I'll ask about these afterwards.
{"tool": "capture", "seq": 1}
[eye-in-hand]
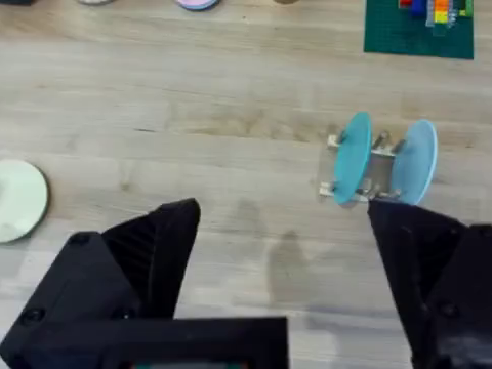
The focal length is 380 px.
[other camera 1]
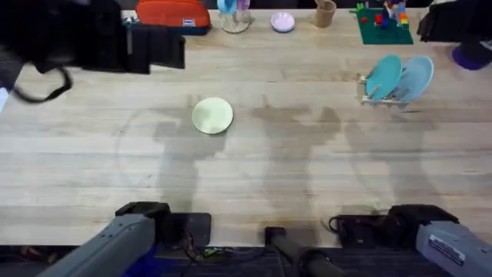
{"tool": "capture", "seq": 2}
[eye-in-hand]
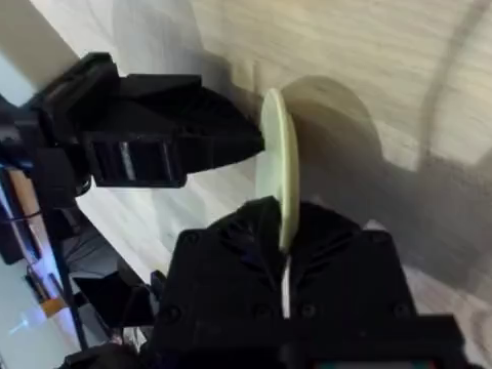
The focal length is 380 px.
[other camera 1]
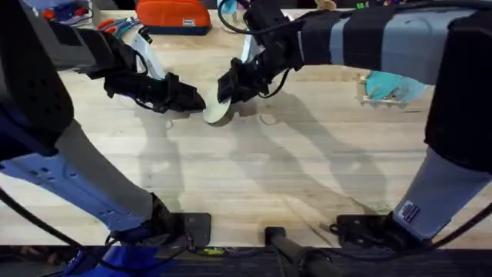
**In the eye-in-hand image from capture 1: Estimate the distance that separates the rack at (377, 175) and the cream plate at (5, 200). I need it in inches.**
20.3 inches.

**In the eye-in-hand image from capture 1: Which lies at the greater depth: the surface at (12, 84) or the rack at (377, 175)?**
The surface at (12, 84).

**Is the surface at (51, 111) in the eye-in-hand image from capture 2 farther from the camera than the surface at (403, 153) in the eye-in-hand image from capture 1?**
No.

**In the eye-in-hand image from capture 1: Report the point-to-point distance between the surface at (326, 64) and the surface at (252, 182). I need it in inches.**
8.2 inches.

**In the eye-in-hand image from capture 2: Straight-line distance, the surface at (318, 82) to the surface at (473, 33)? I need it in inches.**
3.3 inches.

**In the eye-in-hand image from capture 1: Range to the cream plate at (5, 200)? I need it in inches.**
21.9 inches.

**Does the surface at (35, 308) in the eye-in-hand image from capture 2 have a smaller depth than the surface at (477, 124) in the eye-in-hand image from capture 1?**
No.

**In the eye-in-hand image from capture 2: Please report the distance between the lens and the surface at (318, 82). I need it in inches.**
8.2 inches.

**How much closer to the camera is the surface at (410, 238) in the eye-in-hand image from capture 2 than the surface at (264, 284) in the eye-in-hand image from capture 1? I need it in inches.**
11.4 inches.

